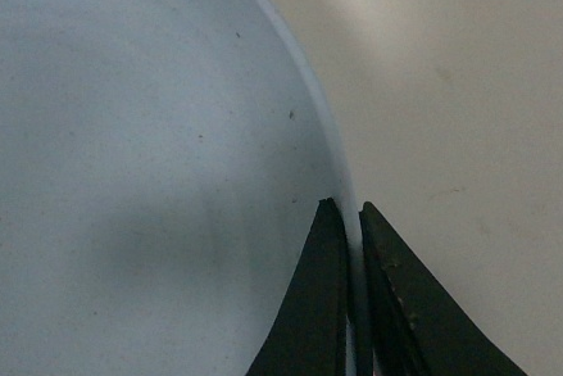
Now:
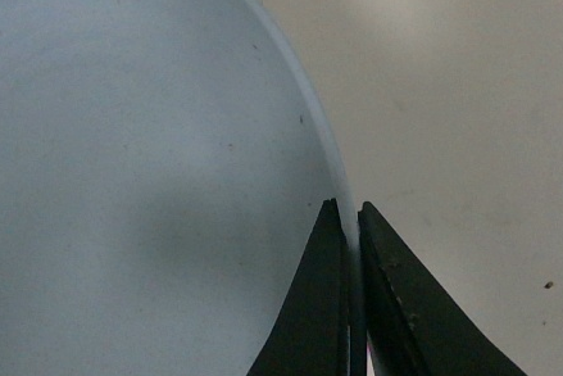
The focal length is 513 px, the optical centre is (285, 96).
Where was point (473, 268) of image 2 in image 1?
[549, 291]
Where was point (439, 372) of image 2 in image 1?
on the gripper
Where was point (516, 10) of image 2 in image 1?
out of view
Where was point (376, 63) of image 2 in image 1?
[412, 19]
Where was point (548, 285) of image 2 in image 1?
out of view
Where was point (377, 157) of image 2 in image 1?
[417, 143]
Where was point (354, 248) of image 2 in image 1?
on the gripper
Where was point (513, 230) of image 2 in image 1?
out of view
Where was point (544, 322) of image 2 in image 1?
out of view
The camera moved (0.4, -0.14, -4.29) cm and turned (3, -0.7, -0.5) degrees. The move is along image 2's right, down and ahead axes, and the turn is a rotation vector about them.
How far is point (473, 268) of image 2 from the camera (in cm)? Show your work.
Same point in image 1: (549, 291)
Lens distortion: small
Without the rotation = (549, 291) rotated by (-3, 0.7, 0.5) degrees = (561, 326)
Disparity in x = 561 - 473 = 88 px
Pixels from centre = 561 - 285 = 276 px
Depth = (focal length * move right - pixels from centre * move ahead) / disparity = (513 * 0.4 - 276 * (-4.29)) / 88 = (205.2 - (-1184.04)) / 88 = 1389.24 / 88 = 15.8 cm
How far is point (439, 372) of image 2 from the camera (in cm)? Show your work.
Same point in image 1: it moves with the camera, so can't triangulate
Estimated depth: about 6.0 cm
